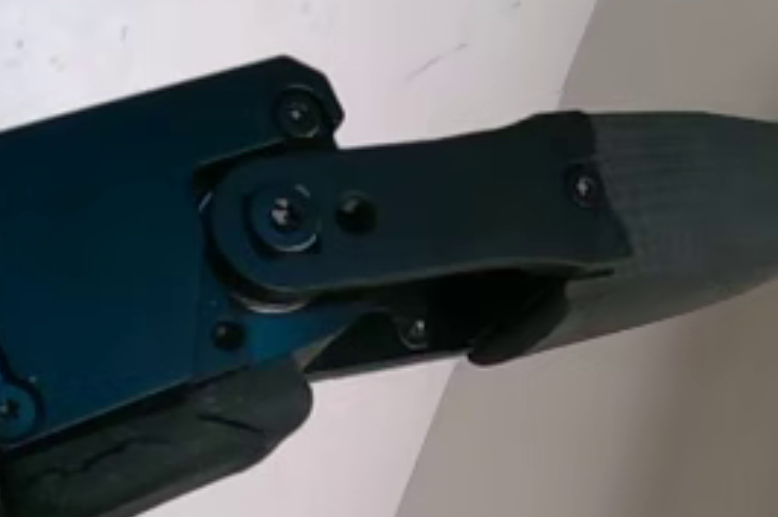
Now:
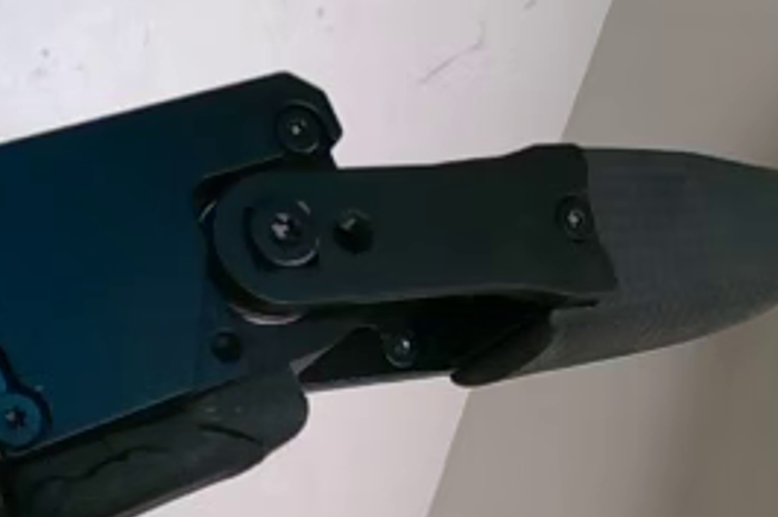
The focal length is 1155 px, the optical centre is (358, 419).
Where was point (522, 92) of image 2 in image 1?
[507, 89]
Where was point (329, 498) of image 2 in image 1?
[299, 493]
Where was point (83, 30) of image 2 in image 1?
[60, 22]
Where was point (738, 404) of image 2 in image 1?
[710, 408]
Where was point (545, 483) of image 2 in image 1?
[517, 481]
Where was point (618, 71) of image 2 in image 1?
[601, 72]
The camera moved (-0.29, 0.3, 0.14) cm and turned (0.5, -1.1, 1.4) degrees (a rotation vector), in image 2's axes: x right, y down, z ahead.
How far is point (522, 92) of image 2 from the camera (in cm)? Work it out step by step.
Match in image 1: (507, 89)
Lens distortion: small
Corrected for the turn = (507, 89) rotated by (-0.5, 1.1, -1.4) degrees = (521, 95)
Parallax in y = 95 - 92 = 3 px, too small to triangulate
Depth by eye ≈ 76.0 cm
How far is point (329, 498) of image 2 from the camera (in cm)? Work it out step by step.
Match in image 1: (299, 493)
Lens distortion: small
Corrected for the turn = (299, 493) rotated by (-0.5, 1.1, -1.4) degrees = (323, 504)
Parallax in x = 323 - 329 = -6 px, too small to triangulate
Depth by eye ≈ 59.2 cm
